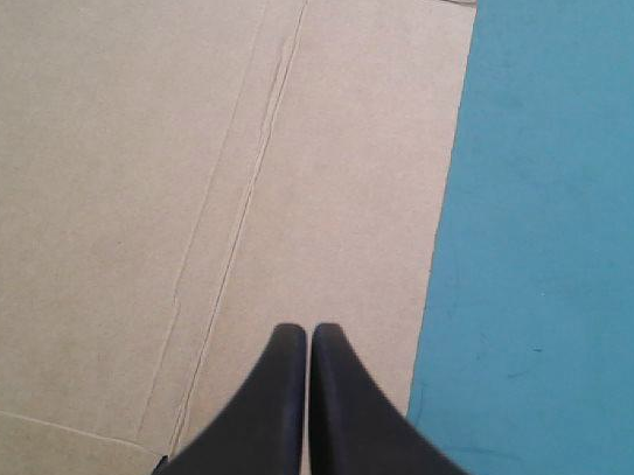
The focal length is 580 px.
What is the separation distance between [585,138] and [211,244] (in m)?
0.207

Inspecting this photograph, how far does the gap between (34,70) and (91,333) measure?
0.508 feet

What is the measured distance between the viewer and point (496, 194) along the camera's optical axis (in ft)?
0.996

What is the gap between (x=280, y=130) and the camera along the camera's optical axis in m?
0.312

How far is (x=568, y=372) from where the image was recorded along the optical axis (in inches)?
10.88

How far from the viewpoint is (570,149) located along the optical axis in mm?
313

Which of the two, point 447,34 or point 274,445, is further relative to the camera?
point 447,34

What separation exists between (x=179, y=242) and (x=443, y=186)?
14.0cm

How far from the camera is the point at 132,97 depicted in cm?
31.5

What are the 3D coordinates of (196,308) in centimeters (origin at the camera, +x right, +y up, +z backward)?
(-5.8, -3.4, -28.0)

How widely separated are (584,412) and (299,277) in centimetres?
14.3

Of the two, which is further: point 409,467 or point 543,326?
point 543,326

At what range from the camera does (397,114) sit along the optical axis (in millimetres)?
316

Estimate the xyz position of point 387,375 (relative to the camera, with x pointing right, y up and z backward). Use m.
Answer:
(0.032, -0.064, -0.273)

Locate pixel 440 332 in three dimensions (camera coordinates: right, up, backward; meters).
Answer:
(0.059, -0.045, -0.280)

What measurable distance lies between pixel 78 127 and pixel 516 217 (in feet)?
0.776

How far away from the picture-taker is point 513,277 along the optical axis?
0.290 m

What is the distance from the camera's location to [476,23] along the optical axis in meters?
0.337

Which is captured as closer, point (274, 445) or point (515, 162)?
point (274, 445)

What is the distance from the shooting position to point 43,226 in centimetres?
29.0

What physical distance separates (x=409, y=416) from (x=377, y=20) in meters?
0.219
